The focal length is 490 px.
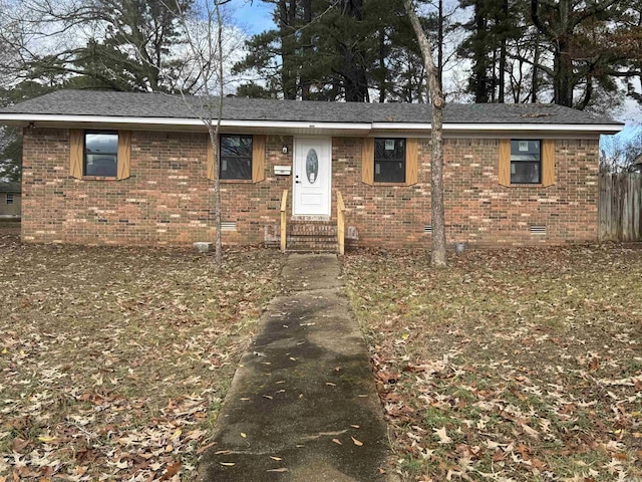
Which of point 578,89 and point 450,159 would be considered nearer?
point 450,159

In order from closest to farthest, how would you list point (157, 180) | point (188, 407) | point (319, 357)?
1. point (188, 407)
2. point (319, 357)
3. point (157, 180)

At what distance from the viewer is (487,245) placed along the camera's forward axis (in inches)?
463

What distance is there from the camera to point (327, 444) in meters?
2.80

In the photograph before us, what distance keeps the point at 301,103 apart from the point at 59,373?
10.5 meters

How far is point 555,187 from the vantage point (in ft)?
38.4

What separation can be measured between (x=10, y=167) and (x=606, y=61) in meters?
32.7

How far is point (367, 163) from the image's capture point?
38.3 ft

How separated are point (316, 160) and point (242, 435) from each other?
30.7ft

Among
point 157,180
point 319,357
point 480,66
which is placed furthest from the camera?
point 480,66

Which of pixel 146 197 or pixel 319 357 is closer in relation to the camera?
pixel 319 357

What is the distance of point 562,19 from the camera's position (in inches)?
681

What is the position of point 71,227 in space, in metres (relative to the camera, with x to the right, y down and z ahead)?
(-5.87, -0.32, 11.47)

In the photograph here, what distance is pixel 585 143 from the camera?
11.7 m

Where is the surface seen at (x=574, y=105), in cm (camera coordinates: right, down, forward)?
(1135, -604, 2183)

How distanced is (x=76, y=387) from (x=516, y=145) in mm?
10912

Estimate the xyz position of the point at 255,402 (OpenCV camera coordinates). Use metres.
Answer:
(-0.46, 1.12, 3.39)

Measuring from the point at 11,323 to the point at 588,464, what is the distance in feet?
18.5

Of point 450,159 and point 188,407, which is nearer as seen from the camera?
point 188,407

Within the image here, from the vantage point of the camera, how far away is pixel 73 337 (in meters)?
5.02

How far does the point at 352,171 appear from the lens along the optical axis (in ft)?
38.4

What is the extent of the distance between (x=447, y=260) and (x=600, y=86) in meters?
16.3

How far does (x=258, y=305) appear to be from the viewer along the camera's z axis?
6242 mm
